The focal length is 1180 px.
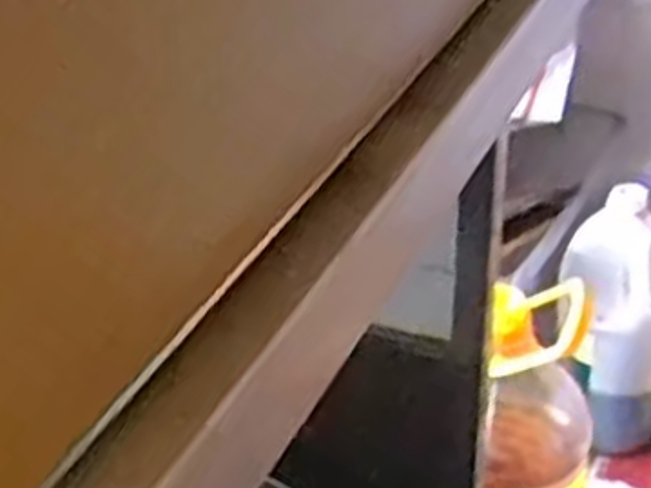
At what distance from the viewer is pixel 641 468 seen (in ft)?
3.850

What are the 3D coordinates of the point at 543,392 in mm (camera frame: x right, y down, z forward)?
(172, 118, 947)

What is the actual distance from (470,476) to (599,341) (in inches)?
12.12

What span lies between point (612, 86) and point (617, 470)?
0.427 meters

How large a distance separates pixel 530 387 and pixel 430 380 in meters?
0.162

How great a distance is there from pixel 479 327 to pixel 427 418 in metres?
0.097

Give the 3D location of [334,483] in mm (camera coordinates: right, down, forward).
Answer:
(7, 177, 879)

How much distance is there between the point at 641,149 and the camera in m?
1.403

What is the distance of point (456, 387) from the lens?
0.813 meters

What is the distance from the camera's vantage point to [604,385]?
3.781 feet

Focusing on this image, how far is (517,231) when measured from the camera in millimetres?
1092

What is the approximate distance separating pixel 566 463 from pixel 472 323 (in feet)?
0.721

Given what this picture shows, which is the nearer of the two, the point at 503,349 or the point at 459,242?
the point at 459,242

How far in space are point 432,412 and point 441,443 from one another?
0.111ft

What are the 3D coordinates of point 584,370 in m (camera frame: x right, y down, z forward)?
(0.247, 0.121, 1.143)

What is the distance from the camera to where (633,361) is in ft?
3.765

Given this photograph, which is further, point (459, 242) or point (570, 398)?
point (570, 398)

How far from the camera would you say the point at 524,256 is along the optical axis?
1.113 m

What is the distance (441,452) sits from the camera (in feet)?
2.829

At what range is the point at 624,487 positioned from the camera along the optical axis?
1.152 metres
